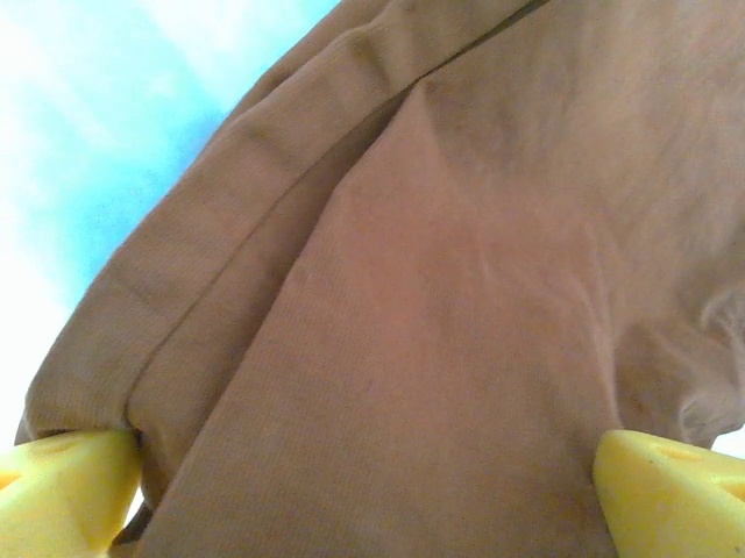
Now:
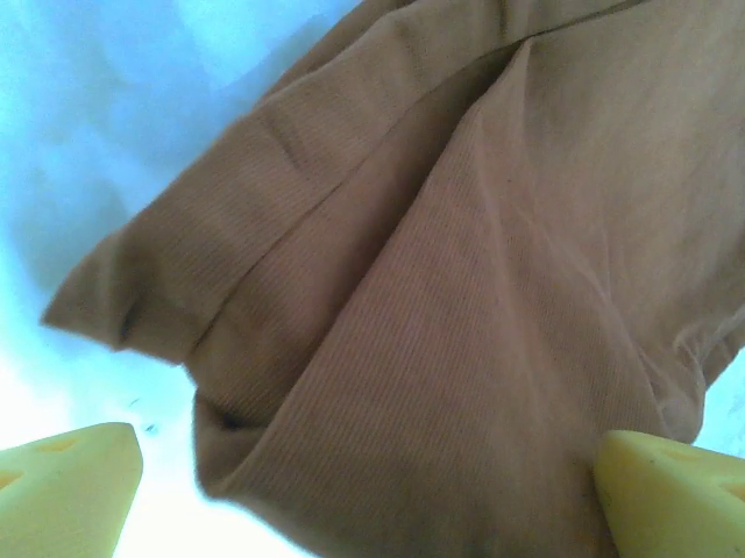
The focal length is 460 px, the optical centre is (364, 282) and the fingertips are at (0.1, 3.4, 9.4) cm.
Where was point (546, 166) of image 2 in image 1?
[484, 188]
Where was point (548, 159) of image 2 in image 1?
[485, 181]
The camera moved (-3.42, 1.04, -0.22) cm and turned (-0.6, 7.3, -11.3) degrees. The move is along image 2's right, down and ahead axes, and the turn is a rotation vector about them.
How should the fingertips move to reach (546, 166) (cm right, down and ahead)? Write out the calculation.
In image 1: (484, 188)
Lens distortion: small
Without the rotation = (484, 188) rotated by (0.6, -7.3, 11.3) degrees = (440, 205)
Shift in x = 440 − 546 = -106 px
Pixels from centre = 440 − 364 = 76 px
Depth = (focal length × move right − pixels from centre × move ahead) ÷ shift = (460 × (-3.42) − 76 × (-0.22)) ÷ (-106) = (-1573.2 − (-16.72)) ÷ (-106) = -1556.48 ÷ (-106) = 14.7 cm
Right of the camera = (x − centre x) × depth ÷ focal length = (546 − 364) × 14.7 ÷ 460 = 5.8 cm
Down from the camera = (y − centre y) × depth ÷ focal length = (166 − 282) × 14.7 ÷ 460 = -3.7 cm
From the fingertips = (right, down, depth) − fingertips = (5.8, -3.7, 14.7) − (0.1, 3.4, 9.4) = (5.7, -7.1, 5.3) cm
If I closed now, would that point be between the fingertips? no
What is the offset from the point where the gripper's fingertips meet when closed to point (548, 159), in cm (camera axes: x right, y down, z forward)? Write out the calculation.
In image 1: (485, 181)
Lens distortion: small
Without the rotation = (485, 181) rotated by (0.6, -7.3, 11.3) degrees = (442, 198)
Shift in x = 442 − 548 = -106 px
Pixels from centre = 442 − 364 = 78 px
Depth = (focal length × move right − pixels from centre × move ahead) ÷ shift = (460 × (-3.42) − 78 × (-0.22)) ÷ (-106) = (-1573.2 − (-17.16)) ÷ (-106) = -1556.04 ÷ (-106) = 14.7 cm
Right of the camera = (x − centre x) × depth ÷ focal length = (548 − 364) × 14.7 ÷ 460 = 5.9 cm
Down from the camera = (y − centre y) × depth ÷ focal length = (159 − 282) × 14.7 ÷ 460 = -3.9 cm
From the fingertips = (right, down, depth) − fingertips = (5.9, -3.9, 14.7) − (0.1, 3.4, 9.4) = (5.8, -7.3, 5.3) cm
If I closed now, would that point be between the fingertips? no
